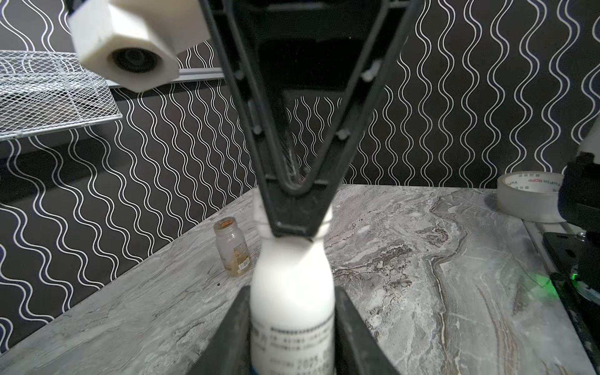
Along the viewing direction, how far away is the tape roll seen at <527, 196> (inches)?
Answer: 13.5 in.
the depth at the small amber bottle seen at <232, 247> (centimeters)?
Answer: 37.1 cm.
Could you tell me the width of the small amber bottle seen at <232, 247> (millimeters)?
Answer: 49 mm.
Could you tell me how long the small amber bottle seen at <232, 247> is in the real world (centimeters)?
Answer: 10.2 cm.
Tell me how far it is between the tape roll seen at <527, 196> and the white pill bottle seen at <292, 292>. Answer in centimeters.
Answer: 46.7 cm.
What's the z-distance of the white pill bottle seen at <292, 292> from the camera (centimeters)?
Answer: 7.1 cm.
